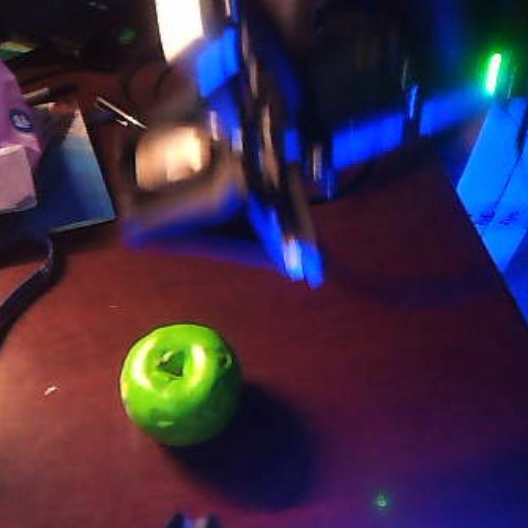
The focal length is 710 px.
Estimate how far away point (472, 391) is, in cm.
54.8
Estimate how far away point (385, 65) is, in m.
0.341
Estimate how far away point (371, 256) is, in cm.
62.1
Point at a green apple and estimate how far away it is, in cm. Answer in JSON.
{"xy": [180, 380], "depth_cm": 46.3}
